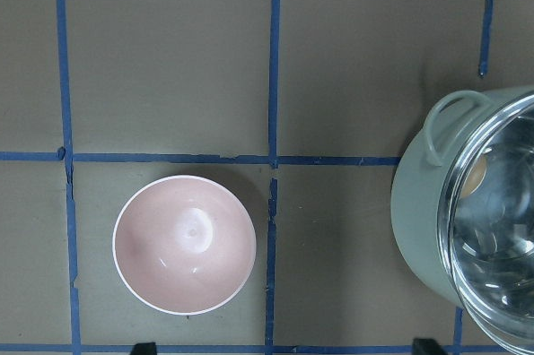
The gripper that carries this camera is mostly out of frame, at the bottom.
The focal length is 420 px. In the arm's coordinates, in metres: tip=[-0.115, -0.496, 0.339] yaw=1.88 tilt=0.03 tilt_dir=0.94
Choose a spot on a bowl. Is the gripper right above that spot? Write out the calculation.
Bowl: at (186, 244)
Going straight down, the gripper lands at: (254, 214)
Offset right in the picture ≈ -0.082 m
Offset up in the picture ≈ -0.034 m
Picture right, in the arm's axes = (cos(yaw), sin(yaw)) = (cos(1.88), sin(1.88)) = (-0.304, 0.953)
Picture up, in the arm's axes = (-sin(yaw), cos(yaw)) = (-0.953, -0.304)
Move = offset right × picture right + offset up × picture up = -0.082 × (-0.304, 0.953) + (-0.034) × (-0.953, -0.304) = (0.057, -0.068) m
New position = tip + move = (-0.115, -0.496) + (0.057, -0.068) = (-0.058, -0.564) m
Length of the move = √(0.057² + (-0.068)²) = 0.089 m
Lined up (within 0.02 m)? 0.089 ≥ 0.02, so no
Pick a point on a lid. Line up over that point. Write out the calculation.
Lid: at (486, 201)
Going straight down, the gripper lands at: (254, 214)
Offset right in the picture ≈ 0.259 m
Offset up in the picture ≈ 0.016 m
Picture right, in the arm's axes = (cos(yaw), sin(yaw)) = (cos(1.88), sin(1.88)) = (-0.304, 0.953)
Picture up, in the arm's axes = (-sin(yaw), cos(yaw)) = (-0.953, -0.304)
Move = offset right × picture right + offset up × picture up = 0.259 × (-0.304, 0.953) + 0.016 × (-0.953, -0.304) = (-0.094, 0.242) m
New position = tip + move = (-0.115, -0.496) + (-0.094, 0.242) = (-0.209, -0.254) m
Length of the move = √((-0.094)² + 0.242²) = 0.260 m
Lined up to begin with (within 0.02 m)? 0.260 ≥ 0.02, so no
